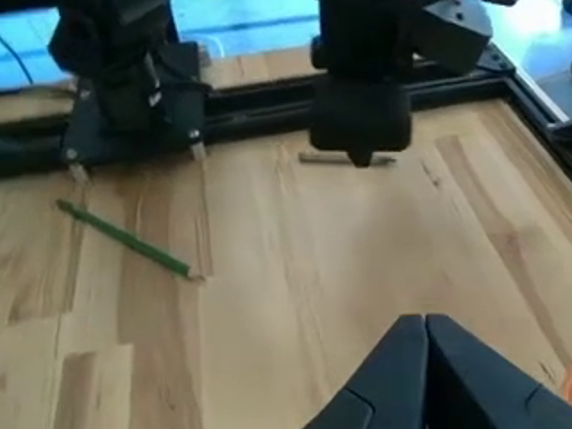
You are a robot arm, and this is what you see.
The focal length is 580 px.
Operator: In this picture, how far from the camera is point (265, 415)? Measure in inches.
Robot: That's 14 inches.
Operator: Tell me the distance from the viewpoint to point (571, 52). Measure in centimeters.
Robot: It's about 239 centimeters away.
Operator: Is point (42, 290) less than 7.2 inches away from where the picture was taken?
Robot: no
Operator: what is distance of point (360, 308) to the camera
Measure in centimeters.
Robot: Around 39 centimeters.
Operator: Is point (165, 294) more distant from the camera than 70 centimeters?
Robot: no
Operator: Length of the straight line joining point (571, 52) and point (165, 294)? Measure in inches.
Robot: Around 98 inches.
